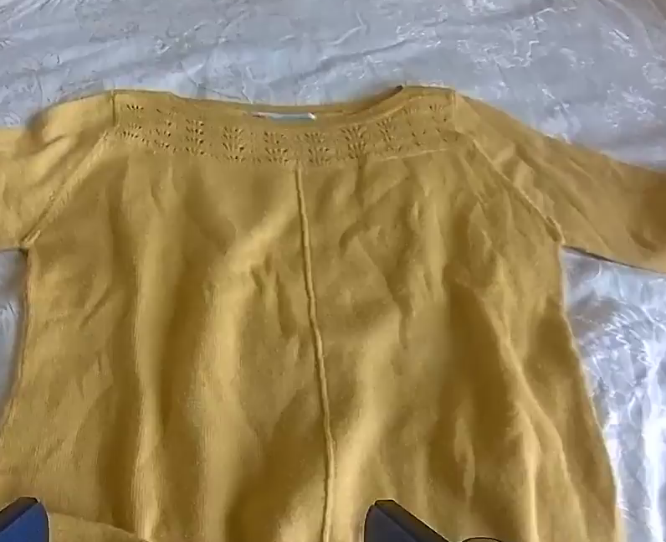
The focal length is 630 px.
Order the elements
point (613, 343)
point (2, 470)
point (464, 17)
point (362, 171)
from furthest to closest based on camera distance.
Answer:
1. point (464, 17)
2. point (362, 171)
3. point (613, 343)
4. point (2, 470)

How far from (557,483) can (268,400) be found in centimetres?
17.7

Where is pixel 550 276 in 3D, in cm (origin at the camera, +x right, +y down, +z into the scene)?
(16.2, 0.0, 44.4)

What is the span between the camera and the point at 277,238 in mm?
436

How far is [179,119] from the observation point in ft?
1.70

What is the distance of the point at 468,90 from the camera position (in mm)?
595

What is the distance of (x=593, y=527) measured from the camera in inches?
12.61

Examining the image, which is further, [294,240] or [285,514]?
[294,240]

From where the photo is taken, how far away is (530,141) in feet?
1.82

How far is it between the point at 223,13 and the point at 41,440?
20.28 inches

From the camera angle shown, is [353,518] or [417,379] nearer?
[353,518]

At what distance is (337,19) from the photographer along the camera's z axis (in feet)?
2.18

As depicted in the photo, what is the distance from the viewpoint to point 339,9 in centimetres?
68.0

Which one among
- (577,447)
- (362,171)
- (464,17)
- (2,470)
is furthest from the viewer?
(464,17)

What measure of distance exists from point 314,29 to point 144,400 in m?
0.46

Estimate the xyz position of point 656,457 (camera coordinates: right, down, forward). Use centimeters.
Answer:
(21.9, 11.1, 36.0)

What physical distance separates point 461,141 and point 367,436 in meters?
0.30

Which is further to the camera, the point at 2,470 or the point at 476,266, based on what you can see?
the point at 476,266

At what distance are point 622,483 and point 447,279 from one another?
181mm

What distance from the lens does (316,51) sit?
610 mm

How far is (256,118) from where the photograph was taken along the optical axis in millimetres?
528

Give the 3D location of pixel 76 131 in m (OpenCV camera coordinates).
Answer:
(-0.213, -0.125, 0.494)

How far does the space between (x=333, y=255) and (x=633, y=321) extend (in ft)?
0.76
